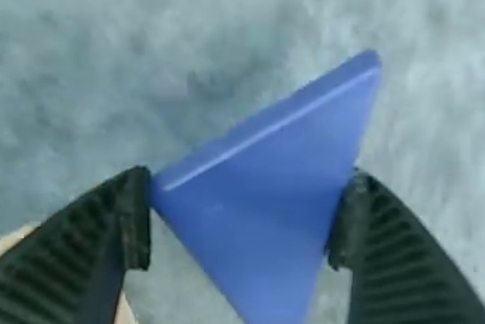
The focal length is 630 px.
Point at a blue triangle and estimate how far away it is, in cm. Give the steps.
Position in the image: (266, 188)
Opposite edges: (182, 160), (335, 211)
Size in pixels = sqrt((335 - 182)^2 + (211 - 160)^2) = 161 px
True size ≈ 3.1 cm
Depth = focal length * true size / size in pixels = 630 * 3.1 / 161 = 12.1 cm
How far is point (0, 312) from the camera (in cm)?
8.6
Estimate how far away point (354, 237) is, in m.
0.107
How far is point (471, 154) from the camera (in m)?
0.131
